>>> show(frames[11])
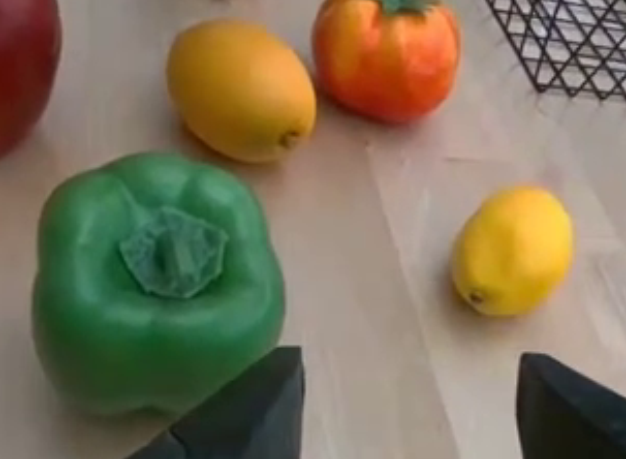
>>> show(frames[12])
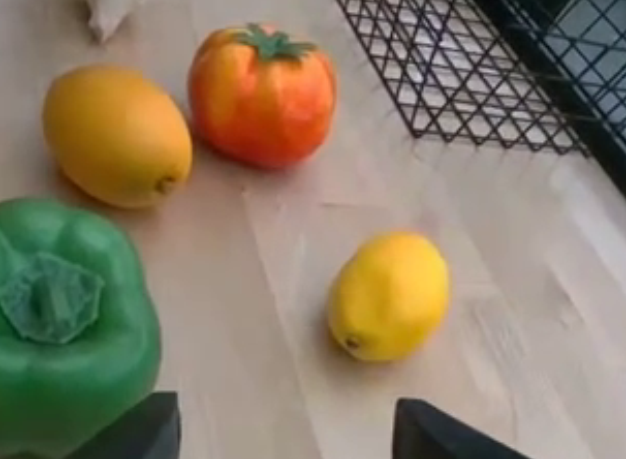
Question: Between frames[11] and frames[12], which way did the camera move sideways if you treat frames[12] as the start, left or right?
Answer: left

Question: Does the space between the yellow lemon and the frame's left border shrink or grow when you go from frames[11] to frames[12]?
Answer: shrink

